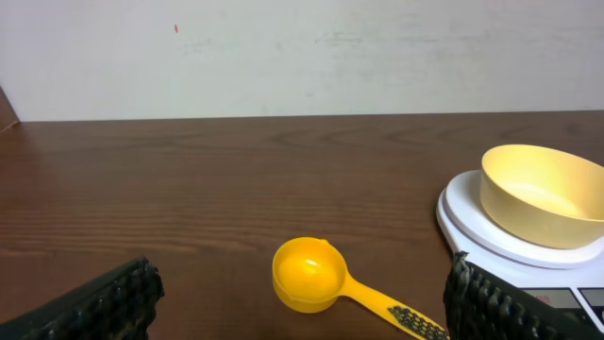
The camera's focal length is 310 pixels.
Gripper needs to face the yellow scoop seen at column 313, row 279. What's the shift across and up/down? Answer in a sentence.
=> Jog 0.9 cm to the right and 14.0 cm down.
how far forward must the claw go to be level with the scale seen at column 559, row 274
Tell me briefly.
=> 12.5 cm more.
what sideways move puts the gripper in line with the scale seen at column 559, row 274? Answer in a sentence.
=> My estimate is 21.9 cm to the right.
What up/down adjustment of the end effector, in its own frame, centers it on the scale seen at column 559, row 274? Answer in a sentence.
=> The up/down move of the end effector in its own frame that lines it up with the scale seen at column 559, row 274 is 12.3 cm down.
